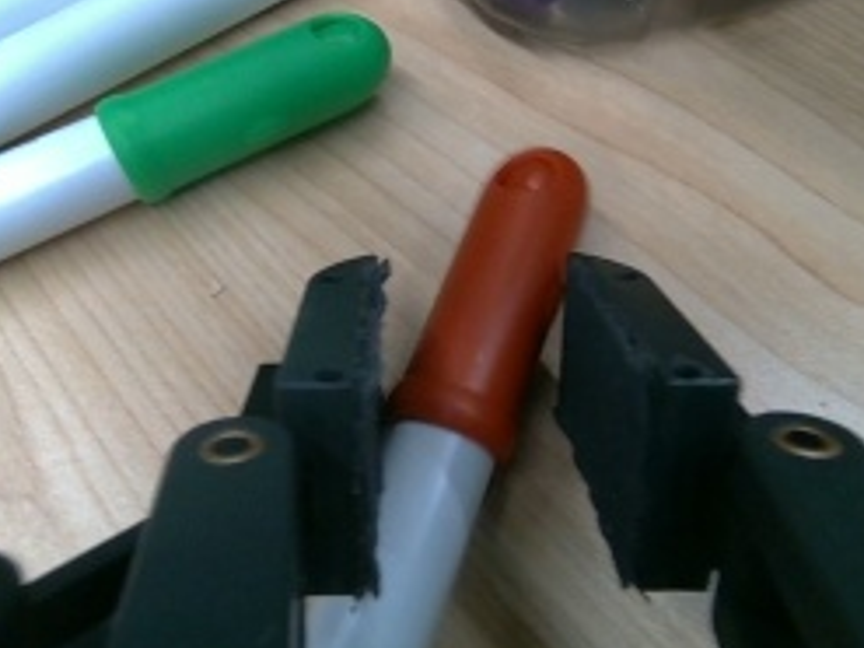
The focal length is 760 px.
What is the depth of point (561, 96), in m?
0.135
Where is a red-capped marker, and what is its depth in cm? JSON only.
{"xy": [512, 267], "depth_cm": 9.2}
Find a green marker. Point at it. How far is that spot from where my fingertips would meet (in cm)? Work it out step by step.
Where the fingertips would meet: pixel (472, 311), depth ≈ 11.2 cm
Green marker: pixel (194, 110), depth ≈ 11.6 cm
Forward = object depth − fingertip depth = 11.6 − 11.2 = 0.4 cm
Right of the fingertips ≈ -4.2 cm
Down from the fingertips ≈ -3.0 cm
Total distance = √(forward² + right² + down²) = √(0.4² + (-4.2)² + (-3.0)²) = 5.2 cm
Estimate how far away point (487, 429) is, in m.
0.084
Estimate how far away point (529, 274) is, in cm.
9.2
